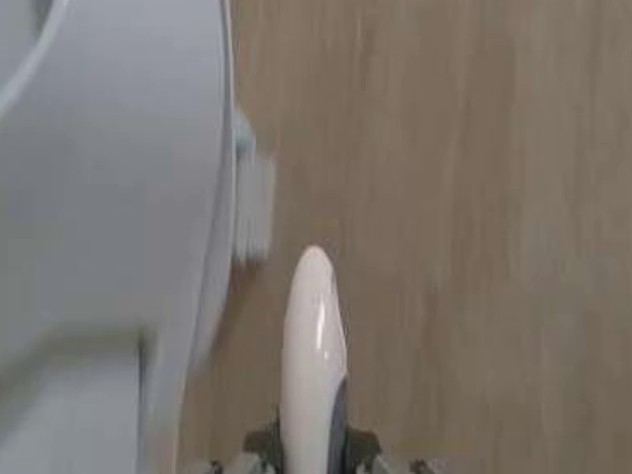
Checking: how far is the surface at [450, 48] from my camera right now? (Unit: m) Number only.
0.517
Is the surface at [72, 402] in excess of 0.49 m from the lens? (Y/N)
N
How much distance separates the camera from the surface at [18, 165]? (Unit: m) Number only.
0.209
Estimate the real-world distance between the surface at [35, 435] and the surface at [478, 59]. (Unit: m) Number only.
0.416
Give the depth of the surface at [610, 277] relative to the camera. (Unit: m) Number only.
0.414
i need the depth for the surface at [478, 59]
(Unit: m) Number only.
0.499
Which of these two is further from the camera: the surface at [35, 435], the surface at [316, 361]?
surface at [35, 435]
